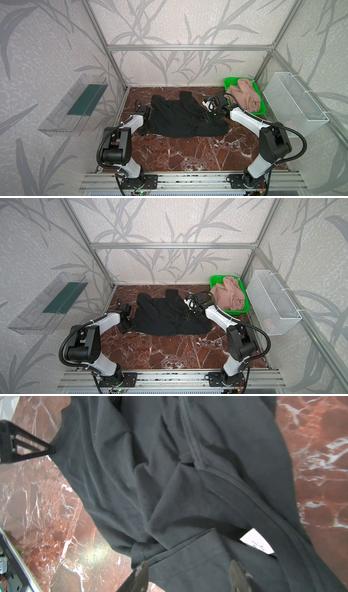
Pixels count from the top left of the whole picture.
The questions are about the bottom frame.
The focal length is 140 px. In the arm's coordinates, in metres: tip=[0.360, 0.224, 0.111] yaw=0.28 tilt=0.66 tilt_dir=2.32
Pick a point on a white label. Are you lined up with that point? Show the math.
White label: at (257, 541)
Spot straight below the gripper: (205, 543)
Error right in the image ~ 0.057 m
Error up in the image ~ 0.001 m
Image right, in the arm's axes = (cos(yaw), sin(yaw)) = (cos(0.28), sin(0.28)) = (0.961, 0.276)
Image up, in the arm's axes = (-sin(yaw), cos(yaw)) = (-0.276, 0.961)
Move = error right * image right + error up * image up = 0.057 * (0.961, 0.276) + 0.001 * (-0.276, 0.961) = (0.055, 0.017) m
Goal = tip + move = (0.360, 0.224) + (0.055, 0.017) = (0.415, 0.241) m
Length of the move = sqrt(0.055**2 + 0.017**2) = 0.058 m
Lined up (within 0.02 m)? 0.058 >= 0.02, so no
